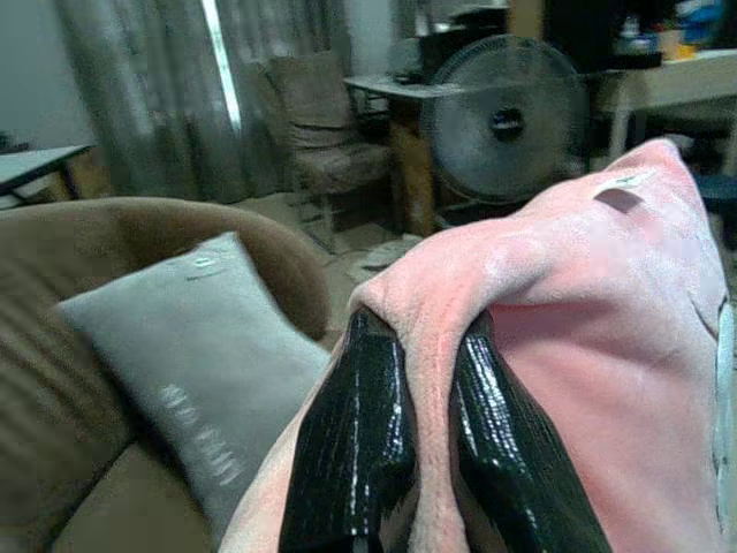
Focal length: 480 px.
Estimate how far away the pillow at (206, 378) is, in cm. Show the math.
Actual span ≈ 22.1 cm
Edge pixels: (148, 417), (290, 323)
Apparent span = √((290 − 148)² + (417 − 323)²) = 170 px
Distance from the camera = focal length × actual span / apparent span = 480 × 22.1 / 170 = 62.4 cm
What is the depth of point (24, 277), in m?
0.673
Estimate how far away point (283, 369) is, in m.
0.611
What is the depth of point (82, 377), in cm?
67.3
